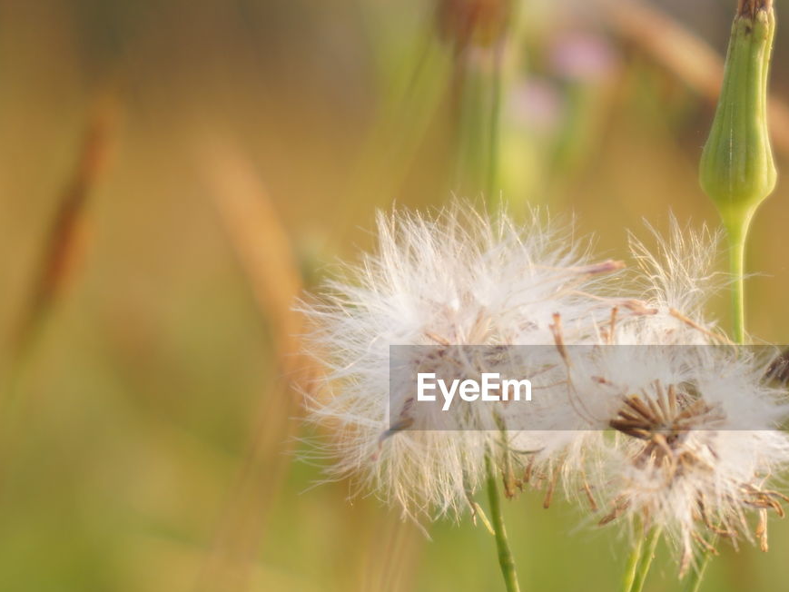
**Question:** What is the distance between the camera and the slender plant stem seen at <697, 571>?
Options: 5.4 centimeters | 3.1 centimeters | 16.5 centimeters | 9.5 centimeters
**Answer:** 9.5 centimeters

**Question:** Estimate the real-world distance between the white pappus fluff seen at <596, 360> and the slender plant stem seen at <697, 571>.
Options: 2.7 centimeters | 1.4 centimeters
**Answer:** 1.4 centimeters

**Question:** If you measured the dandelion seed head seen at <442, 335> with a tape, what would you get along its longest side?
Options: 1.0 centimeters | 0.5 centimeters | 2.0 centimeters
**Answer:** 2.0 centimeters

